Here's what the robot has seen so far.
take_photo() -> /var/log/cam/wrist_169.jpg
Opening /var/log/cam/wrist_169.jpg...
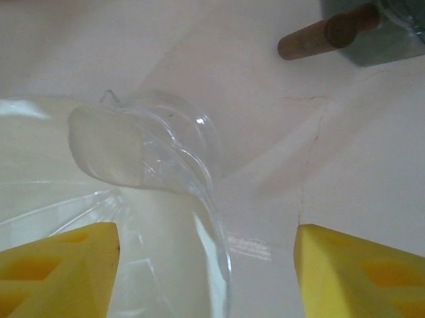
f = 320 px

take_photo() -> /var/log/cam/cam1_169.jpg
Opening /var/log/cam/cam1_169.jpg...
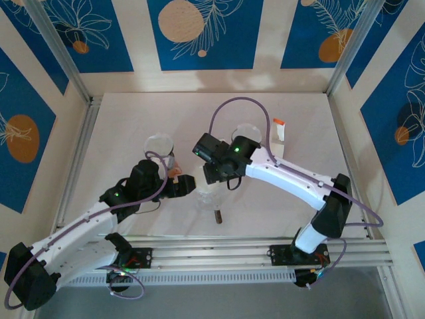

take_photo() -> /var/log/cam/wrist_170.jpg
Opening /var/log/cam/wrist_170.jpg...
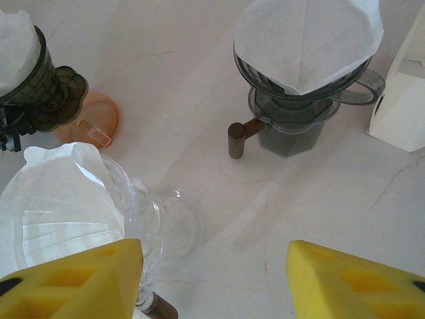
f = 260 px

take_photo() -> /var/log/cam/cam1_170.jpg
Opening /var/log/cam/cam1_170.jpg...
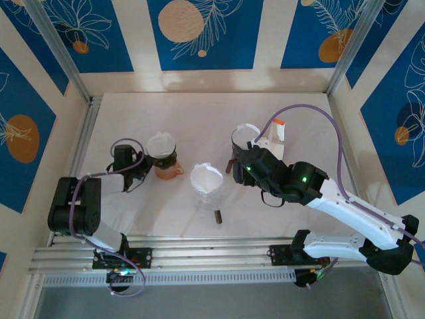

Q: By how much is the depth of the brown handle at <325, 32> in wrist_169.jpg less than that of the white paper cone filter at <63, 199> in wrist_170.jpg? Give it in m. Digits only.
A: 0.037
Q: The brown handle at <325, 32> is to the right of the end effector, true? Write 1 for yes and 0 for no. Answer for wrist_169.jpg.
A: 1
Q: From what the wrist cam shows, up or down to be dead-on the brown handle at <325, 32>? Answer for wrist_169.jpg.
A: up
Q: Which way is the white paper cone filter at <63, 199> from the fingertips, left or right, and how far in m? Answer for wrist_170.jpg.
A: left by 0.123
